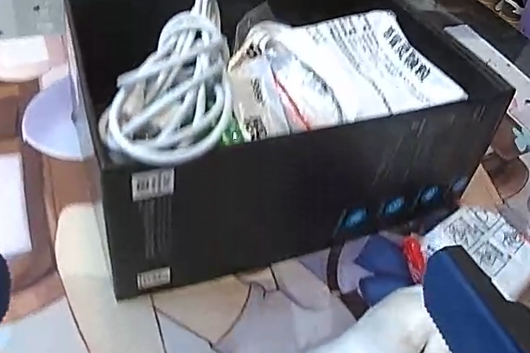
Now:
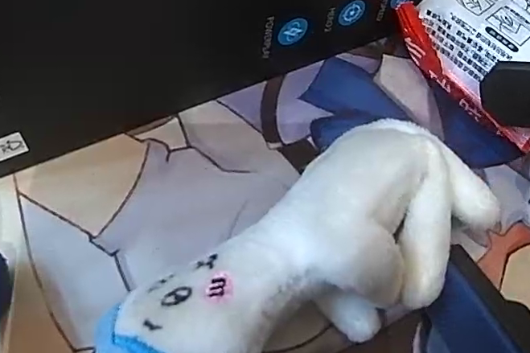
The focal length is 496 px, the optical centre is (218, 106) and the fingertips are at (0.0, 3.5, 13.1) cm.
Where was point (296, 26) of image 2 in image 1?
[358, 215]
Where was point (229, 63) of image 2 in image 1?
[312, 236]
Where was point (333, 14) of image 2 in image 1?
[383, 206]
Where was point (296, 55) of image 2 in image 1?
[354, 232]
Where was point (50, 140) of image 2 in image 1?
[185, 275]
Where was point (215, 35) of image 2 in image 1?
[309, 219]
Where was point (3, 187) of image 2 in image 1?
[143, 304]
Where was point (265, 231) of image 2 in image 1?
[342, 343]
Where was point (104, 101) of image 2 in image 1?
[230, 255]
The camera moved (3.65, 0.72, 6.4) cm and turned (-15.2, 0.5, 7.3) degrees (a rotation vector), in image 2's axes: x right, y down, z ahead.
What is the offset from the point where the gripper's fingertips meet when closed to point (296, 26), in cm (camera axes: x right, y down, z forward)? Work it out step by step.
Match in image 1: (358, 215)
Lens distortion: too large to triangulate
Depth by eye ≈ 14.0 cm
Right of the camera = (x - centre x) * depth / focal length = (296 - 218) * 14.0 / 496 = 2.2 cm
Down from the camera = (y - centre y) * depth / focal length = (26 - 106) * 14.0 / 496 = -2.3 cm
From the fingertips = (right, down, depth) - fingertips = (2.2, -2.3, 14.0) - (0.0, 3.5, 13.1) = (2.2, -5.8, 0.9) cm
If I closed now, would that point be between the fingertips? no
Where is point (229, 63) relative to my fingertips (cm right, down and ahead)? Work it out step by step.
Match in image 1: (312, 236)
Lens distortion: small
Corrected for the turn = (312, 236) rotated by (15.2, -0.5, -7.3) degrees = (312, 90)
Parallax in x = 312 - 229 = 83 px
Pixels from centre = 312 - 218 = 94 px
Depth = (focal length * move right - pixels from centre * move ahead) / parallax = (496 * 3.65 - 94 * 6.4) / 83 = (1810.4 - 601.6) / 83 = 1208.8 / 83 = 14.6 cm
Right of the camera = (x - centre x) * depth / focal length = (229 - 218) * 14.6 / 496 = 0.3 cm
Down from the camera = (y - centre y) * depth / focal length = (63 - 106) * 14.6 / 496 = -1.3 cm
From the fingertips = (right, down, depth) - fingertips = (0.3, -1.3, 14.6) - (0.0, 3.5, 13.1) = (0.3, -4.8, 1.5) cm
If I closed now, would that point be between the fingertips? no
